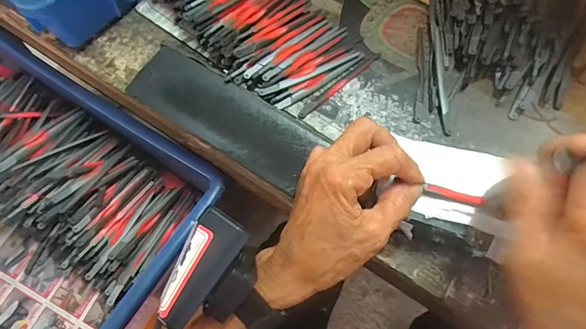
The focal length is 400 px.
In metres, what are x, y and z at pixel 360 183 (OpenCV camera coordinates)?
(0.040, 0.011, 0.240)

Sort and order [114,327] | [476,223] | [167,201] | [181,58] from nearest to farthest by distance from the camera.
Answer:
1. [476,223]
2. [114,327]
3. [181,58]
4. [167,201]

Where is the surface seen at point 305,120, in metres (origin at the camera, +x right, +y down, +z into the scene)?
(0.010, -0.038, 0.344)

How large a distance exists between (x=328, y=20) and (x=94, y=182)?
0.921 ft

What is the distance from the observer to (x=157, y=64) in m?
0.346

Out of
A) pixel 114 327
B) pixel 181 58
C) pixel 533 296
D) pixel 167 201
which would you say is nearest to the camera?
pixel 533 296

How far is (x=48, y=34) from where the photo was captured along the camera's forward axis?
35.4cm

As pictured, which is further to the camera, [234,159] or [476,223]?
[234,159]

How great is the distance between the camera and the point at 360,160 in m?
0.243

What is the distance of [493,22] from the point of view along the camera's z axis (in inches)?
14.22

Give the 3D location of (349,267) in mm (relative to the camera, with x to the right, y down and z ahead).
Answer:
(33, 61, 242)

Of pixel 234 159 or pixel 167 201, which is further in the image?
pixel 167 201

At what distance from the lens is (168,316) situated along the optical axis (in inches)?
8.66

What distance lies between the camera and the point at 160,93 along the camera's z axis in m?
0.335

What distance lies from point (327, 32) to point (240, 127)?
0.437 ft

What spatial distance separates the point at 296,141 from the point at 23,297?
0.311 metres

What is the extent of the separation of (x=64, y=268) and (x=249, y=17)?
1.005 feet

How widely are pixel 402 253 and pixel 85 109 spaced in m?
0.351

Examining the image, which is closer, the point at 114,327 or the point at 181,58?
the point at 114,327

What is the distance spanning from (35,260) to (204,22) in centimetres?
29.5

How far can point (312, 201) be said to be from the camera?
9.59 inches

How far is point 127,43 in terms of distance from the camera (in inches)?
14.33

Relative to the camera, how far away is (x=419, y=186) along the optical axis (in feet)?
0.889
